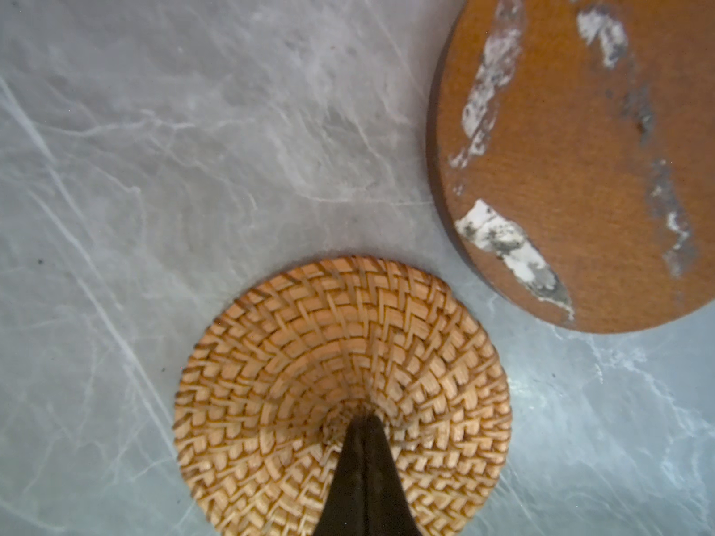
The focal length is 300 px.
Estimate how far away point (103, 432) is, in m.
0.097
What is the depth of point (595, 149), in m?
0.080
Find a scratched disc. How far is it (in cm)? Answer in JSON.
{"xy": [616, 136], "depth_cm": 7.9}
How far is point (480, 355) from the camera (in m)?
0.095
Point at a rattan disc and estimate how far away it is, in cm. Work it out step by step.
Position in the image: (351, 337)
Edges: (176, 396), (508, 396)
Size in pixels = 508 - 176 = 332 px
Actual size ≈ 10.4 cm
Distance = focal length · actual size / size in pixels = 300 · 10.4 / 332 = 9.4 cm
